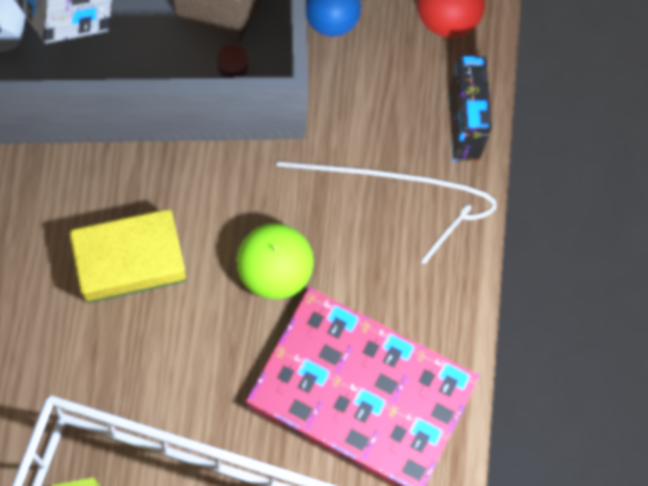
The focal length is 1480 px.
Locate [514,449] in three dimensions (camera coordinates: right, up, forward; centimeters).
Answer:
(29.5, -31.9, 227.8)

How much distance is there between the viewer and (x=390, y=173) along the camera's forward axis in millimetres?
1432

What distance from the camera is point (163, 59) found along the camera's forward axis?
4.795ft

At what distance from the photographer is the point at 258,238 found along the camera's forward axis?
4.426 feet

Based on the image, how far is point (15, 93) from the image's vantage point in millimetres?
1320

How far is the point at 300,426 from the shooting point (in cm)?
132.9

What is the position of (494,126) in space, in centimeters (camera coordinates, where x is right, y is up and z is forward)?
(16.9, 11.5, 145.5)

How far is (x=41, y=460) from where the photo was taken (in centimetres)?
130.8

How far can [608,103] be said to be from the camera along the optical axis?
2.46 metres

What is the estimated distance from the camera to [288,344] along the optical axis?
4.433 ft

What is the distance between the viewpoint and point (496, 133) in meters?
1.45
